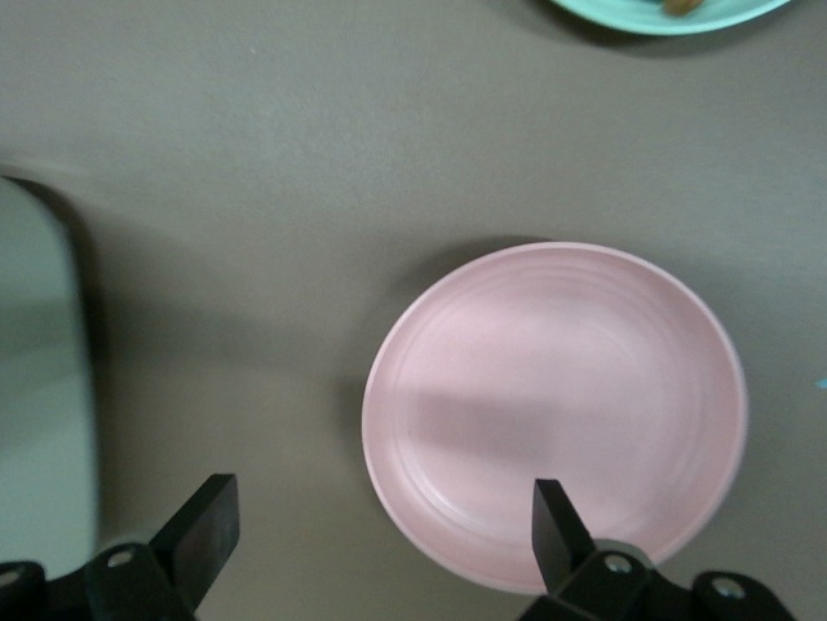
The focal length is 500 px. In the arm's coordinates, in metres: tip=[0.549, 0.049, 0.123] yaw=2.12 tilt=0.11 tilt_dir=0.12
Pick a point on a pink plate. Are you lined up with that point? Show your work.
Pink plate: pixel (566, 362)
Spot straight below the gripper: (409, 386)
Gap right in the picture ≈ 0.088 m
Gap up in the picture ≈ 0.012 m
Picture right, in the arm's axes = (cos(yaw), sin(yaw)) = (cos(2.12), sin(2.12)) = (-0.522, 0.853)
Picture up, in the arm's axes = (-sin(yaw), cos(yaw)) = (-0.853, -0.522)
Move = gap right × picture right + gap up × picture up = 0.088 × (-0.522, 0.853) + 0.012 × (-0.853, -0.522) = (-0.056, 0.069) m
Goal = tip + move = (0.549, 0.049) + (-0.056, 0.069) = (0.493, 0.118) m
Distance to move = √((-0.056)² + 0.069²) = 0.089 m
Lined up (within 0.02 m)? 0.089 ≥ 0.02, so no
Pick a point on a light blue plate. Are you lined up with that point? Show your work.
Light blue plate: pixel (648, 25)
Spot straight below the gripper: (409, 386)
Gap right in the picture ≈ 0.113 m
Gap up in the picture ≈ 0.176 m
Picture right, in the arm's axes = (cos(yaw), sin(yaw)) = (cos(2.12), sin(2.12)) = (-0.522, 0.853)
Picture up, in the arm's axes = (-sin(yaw), cos(yaw)) = (-0.853, -0.522)
Move = gap right × picture right + gap up × picture up = 0.113 × (-0.522, 0.853) + 0.176 × (-0.853, -0.522) = (-0.209, 0.005) m
Goal = tip + move = (0.549, 0.049) + (-0.209, 0.005) = (0.340, 0.054) m
Distance to move = √((-0.209)² + 0.005²) = 0.209 m
Lined up (within 0.02 m)? 0.209 ≥ 0.02, so no
